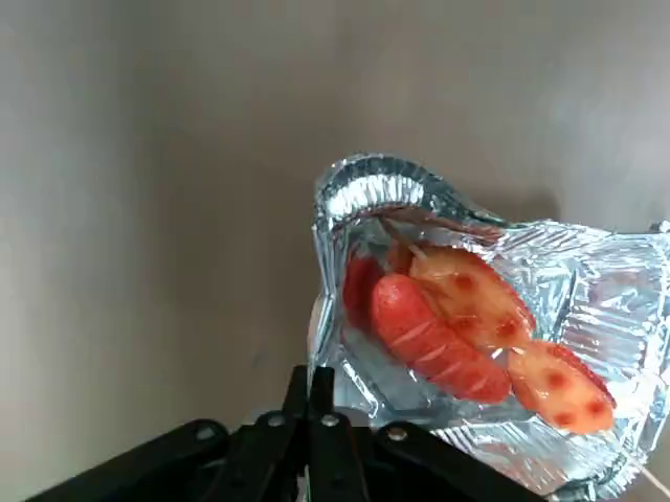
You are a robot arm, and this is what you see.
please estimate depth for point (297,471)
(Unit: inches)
around 4.7 in
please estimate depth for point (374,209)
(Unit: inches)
around 6.2 in
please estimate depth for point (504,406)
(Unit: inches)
around 7.2 in
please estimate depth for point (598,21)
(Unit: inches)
around 8.4 in
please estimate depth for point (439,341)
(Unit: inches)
around 6.5 in
